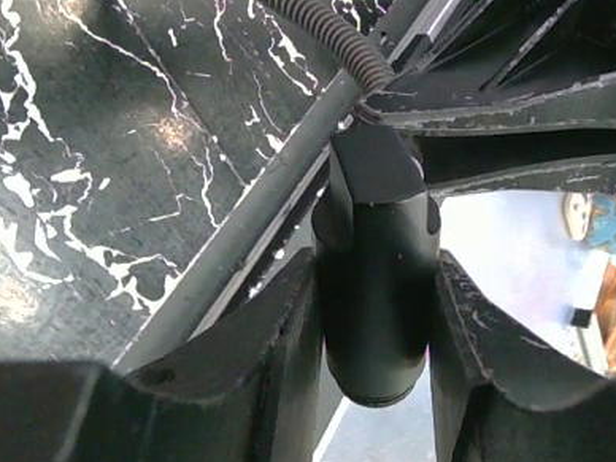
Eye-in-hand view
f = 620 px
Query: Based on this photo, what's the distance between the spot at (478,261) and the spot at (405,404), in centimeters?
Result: Close to 15.8 cm.
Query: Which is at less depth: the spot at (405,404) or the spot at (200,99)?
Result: The spot at (200,99), I think.
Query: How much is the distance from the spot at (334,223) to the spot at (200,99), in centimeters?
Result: About 21.7 cm apart.
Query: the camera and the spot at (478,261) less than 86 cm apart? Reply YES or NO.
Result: YES
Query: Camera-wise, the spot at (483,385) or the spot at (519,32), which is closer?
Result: It's the spot at (483,385).
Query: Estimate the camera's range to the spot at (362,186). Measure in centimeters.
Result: Depth: 10.7 cm.
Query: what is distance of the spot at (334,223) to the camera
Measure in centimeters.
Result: That's 11.7 cm.
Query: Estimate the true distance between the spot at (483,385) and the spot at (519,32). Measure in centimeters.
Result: Somewhere around 14.7 cm.
